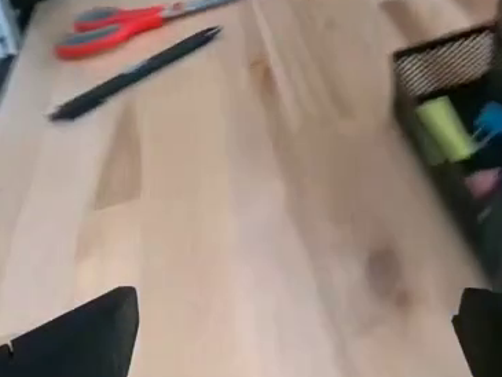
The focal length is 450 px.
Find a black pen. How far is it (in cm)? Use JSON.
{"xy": [87, 102], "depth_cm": 32.9}
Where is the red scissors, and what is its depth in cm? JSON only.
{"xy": [107, 26], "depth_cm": 38.9}
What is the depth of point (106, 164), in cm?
28.9
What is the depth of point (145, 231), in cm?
24.4
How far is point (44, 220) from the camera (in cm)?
26.9
